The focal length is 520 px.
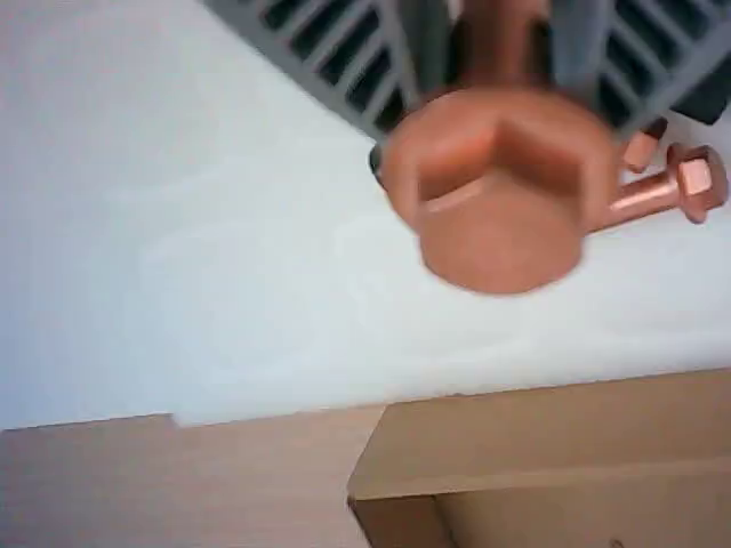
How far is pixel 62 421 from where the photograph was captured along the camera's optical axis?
0.759 ft

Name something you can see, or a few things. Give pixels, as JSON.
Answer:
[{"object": "copper bolt", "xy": [499, 194]}]

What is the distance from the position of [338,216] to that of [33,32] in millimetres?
195

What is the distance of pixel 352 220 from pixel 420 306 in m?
0.056

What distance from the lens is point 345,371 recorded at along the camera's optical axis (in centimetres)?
26.4

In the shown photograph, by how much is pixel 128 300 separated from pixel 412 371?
0.145 metres

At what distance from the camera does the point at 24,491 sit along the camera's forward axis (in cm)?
22.4

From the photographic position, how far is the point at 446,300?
26.3cm

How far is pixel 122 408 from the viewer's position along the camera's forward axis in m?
0.233

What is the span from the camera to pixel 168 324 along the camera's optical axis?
0.832ft

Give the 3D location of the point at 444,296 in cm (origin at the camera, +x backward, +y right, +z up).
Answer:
(-26.3, 4.7, -1.5)

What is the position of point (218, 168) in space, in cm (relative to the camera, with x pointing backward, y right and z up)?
(-27.6, -7.1, 5.3)

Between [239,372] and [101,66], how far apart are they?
18.1cm

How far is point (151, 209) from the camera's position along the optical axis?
27.4 cm

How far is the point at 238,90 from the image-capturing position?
0.278 meters
